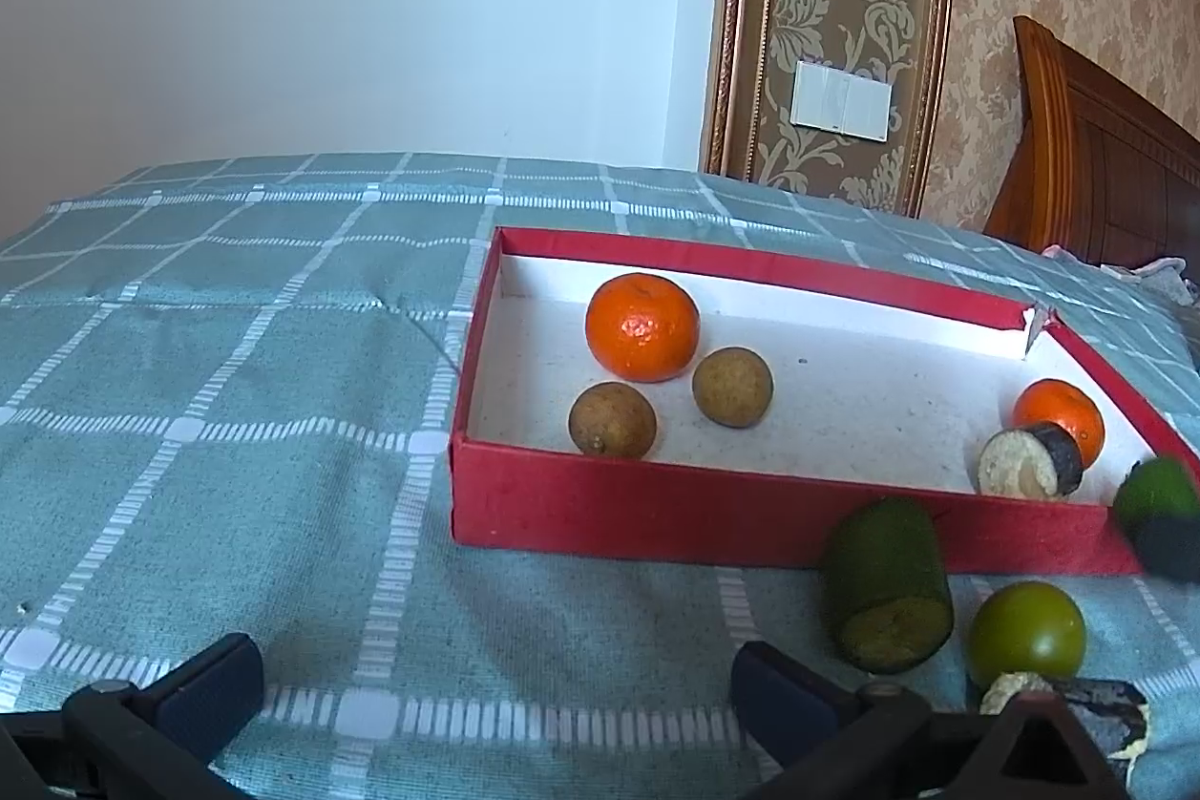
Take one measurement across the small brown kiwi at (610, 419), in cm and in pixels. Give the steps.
True size ≈ 2.7 cm
Opposite edges: (568, 419), (656, 419)
Size in pixels = 656 - 568 = 88 px
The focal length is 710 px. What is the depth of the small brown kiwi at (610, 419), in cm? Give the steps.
Depth = focal length * true size / size in pixels = 710 * 2.7 / 88 = 21.8 cm
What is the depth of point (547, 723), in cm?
14.8
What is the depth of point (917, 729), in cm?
8.1
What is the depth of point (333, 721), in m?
0.14
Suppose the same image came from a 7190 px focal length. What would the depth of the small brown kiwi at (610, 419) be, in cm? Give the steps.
Depth = focal length * true size / size in pixels = 7190 * 2.7 / 88 = 220.6 cm
